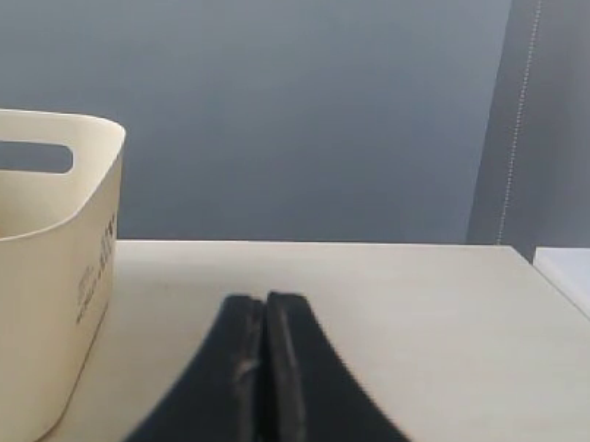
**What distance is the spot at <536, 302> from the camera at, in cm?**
around 65.9 centimetres

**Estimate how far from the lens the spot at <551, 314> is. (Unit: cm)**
around 64.2 centimetres

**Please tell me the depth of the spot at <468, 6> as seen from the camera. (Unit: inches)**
around 40.5 inches

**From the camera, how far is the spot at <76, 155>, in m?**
around 0.588 metres

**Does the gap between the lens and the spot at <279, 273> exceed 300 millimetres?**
yes

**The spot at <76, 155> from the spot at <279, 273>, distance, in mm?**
around 209 millimetres

